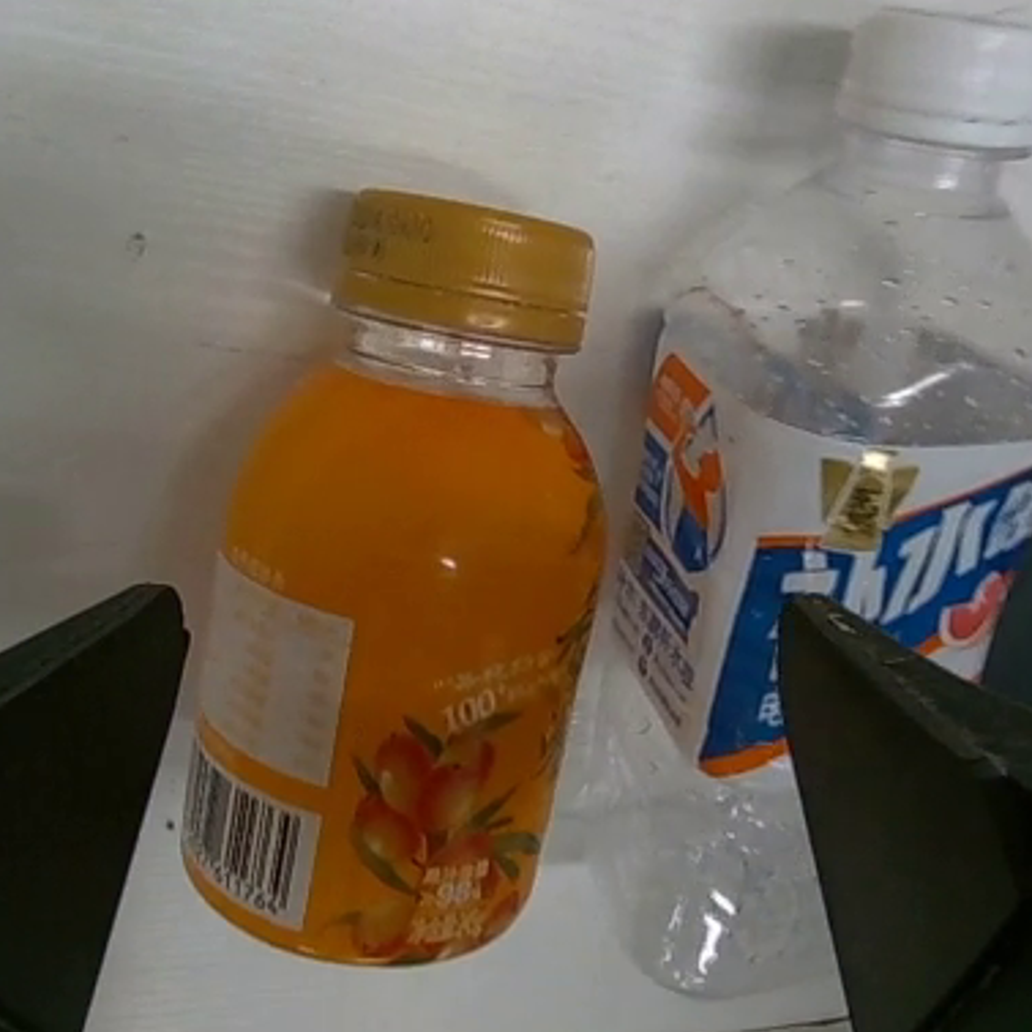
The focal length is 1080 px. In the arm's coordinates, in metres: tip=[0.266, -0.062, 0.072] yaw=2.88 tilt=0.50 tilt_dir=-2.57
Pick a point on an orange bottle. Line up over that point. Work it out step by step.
Orange bottle: at (413, 539)
Spot straight below the gripper: (467, 602)
Error right in the image ~ -0.005 m
Error up in the image ~ 0.009 m
Image right, in the arm's axes = (cos(yaw), sin(yaw)) = (cos(2.88), sin(2.88)) = (-0.966, 0.259)
Image up, in the arm's axes = (-sin(yaw), cos(yaw)) = (-0.259, -0.966)
Move = error right * image right + error up * image up = -0.005 * (-0.966, 0.259) + 0.009 * (-0.259, -0.966) = (0.002, -0.010) m
Goal = tip + move = (0.266, -0.062) + (0.002, -0.010) = (0.268, -0.072) m
Length of the move = sqrt(0.002**2 + (-0.010)**2) = 0.010 m
Lined up before moving (within 0.02 m)? 0.010 < 0.02, so yes
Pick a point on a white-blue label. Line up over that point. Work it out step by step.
White-blue label: at (760, 511)
Spot straight below the gripper: (467, 602)
Error right in the image ~ 0.052 m
Error up in the image ~ 0.000 m
Image right, in the arm's axes = (cos(yaw), sin(yaw)) = (cos(2.88), sin(2.88)) = (-0.966, 0.259)
Image up, in the arm's axes = (-sin(yaw), cos(yaw)) = (-0.259, -0.966)
Move = error right * image right + error up * image up = 0.052 * (-0.966, 0.259) + 0.000 * (-0.259, -0.966) = (-0.050, 0.013) m
Goal = tip + move = (0.266, -0.062) + (-0.050, 0.013) = (0.216, -0.049) m
Length of the move = sqrt((-0.050)**2 + 0.013**2) = 0.052 m
Lined up before moving (within 0.02 m)? 0.052 >= 0.02, so no
